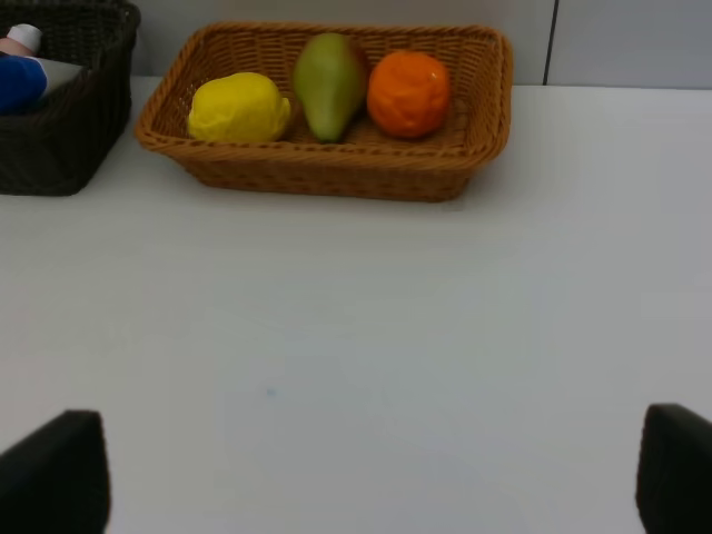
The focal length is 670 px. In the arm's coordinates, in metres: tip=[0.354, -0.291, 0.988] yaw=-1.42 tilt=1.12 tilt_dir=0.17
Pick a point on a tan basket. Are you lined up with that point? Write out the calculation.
Tan basket: at (334, 167)
Spot straight below the gripper: below the picture
Gap right in the picture ≈ -0.027 m
Gap up in the picture ≈ 0.357 m
Picture right, in the arm's axes = (cos(yaw), sin(yaw)) = (cos(-1.42), sin(-1.42)) = (0.150, -0.989)
Picture up, in the arm's axes = (-sin(yaw), cos(yaw)) = (0.989, 0.150)
Move = gap right * picture right + gap up * picture up = -0.027 * (0.150, -0.989) + 0.357 * (0.989, 0.150) = (0.349, 0.080) m
Goal = tip + move = (0.354, -0.291) + (0.349, 0.080) = (0.703, -0.211) m
Length of the move = sqrt(0.349^2 + 0.080^2) = 0.358 m
Lined up (within 0.02 m)? 0.358 >= 0.02, so no
